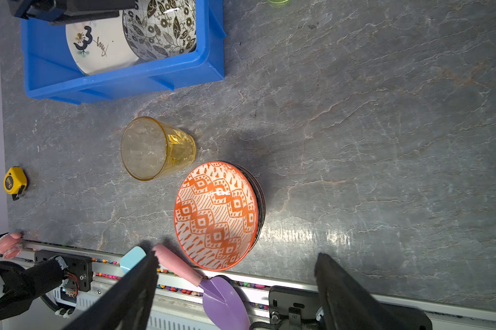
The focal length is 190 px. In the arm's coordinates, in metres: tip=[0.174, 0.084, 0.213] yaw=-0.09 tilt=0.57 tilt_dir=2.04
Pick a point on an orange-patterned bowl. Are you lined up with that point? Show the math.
Orange-patterned bowl: pixel (215, 204)
Where the gripper would land: (277, 194)
Offset right in the picture ≈ -0.083 m
Offset up in the picture ≈ -0.011 m
Picture right, in the arm's axes = (cos(yaw), sin(yaw)) = (cos(-0.09), sin(-0.09)) = (0.996, -0.090)
Picture up, in the arm's axes = (-sin(yaw), cos(yaw)) = (0.090, 0.996)
Move = offset right * picture right + offset up * picture up = -0.083 * (0.996, -0.090) + (-0.011) * (0.090, 0.996) = (-0.084, -0.003) m
New position = tip + move = (0.174, 0.084) + (-0.084, -0.003) = (0.090, 0.081) m
Distance to move = sqrt((-0.084)^2 + (-0.003)^2) = 0.084 m
Lined up (within 0.02 m)? 0.084 >= 0.02, so no
